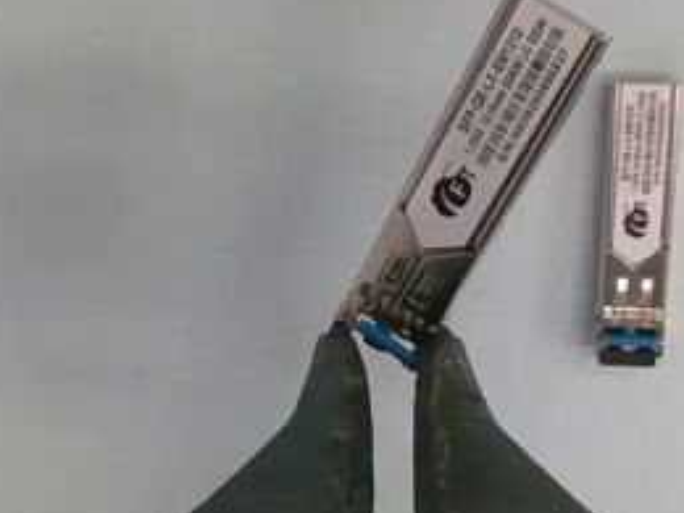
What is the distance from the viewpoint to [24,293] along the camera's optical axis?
9.19 inches

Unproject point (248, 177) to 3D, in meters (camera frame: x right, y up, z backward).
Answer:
(-0.019, 0.017, -0.216)

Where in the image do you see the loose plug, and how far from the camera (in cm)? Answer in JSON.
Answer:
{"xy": [637, 219], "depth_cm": 20.0}

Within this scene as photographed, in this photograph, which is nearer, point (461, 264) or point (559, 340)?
point (461, 264)

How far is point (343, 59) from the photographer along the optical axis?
20.4cm

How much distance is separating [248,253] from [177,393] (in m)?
0.04

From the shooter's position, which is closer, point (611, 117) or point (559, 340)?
point (611, 117)

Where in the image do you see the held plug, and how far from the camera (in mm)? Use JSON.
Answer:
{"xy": [482, 164], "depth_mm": 129}

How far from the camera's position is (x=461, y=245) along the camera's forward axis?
13.3 cm

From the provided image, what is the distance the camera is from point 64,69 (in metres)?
0.21

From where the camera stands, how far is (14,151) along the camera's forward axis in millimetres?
221

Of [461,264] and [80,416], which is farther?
[80,416]

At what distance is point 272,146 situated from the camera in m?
0.21

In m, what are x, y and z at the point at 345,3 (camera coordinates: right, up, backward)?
(0.001, 0.049, -0.200)

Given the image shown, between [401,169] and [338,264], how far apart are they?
0.083 ft

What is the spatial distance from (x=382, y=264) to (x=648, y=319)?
0.09 meters

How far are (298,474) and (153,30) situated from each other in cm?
13.3

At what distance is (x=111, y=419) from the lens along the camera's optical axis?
0.24 metres

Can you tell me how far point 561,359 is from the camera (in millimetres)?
220
